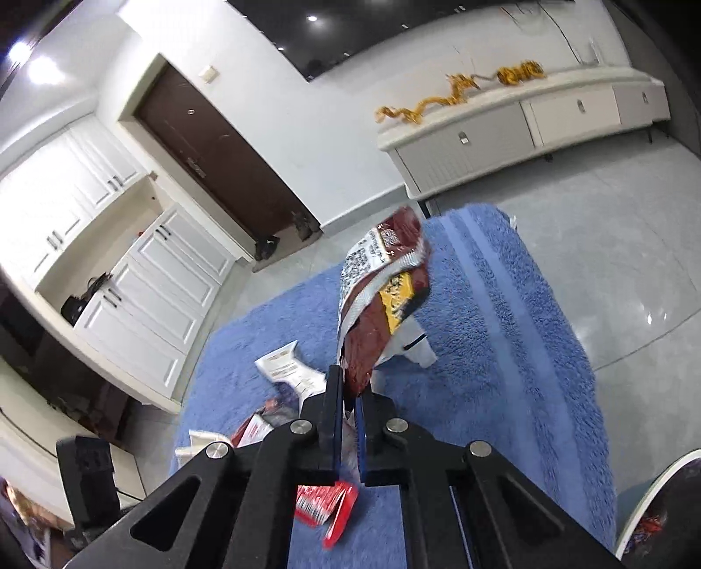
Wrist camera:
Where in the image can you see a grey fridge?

grey fridge not visible

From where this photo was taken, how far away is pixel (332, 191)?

1437 mm

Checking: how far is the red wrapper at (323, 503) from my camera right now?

171 mm

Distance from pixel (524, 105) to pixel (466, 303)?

1087 mm

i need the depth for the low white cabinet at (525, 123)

726 mm

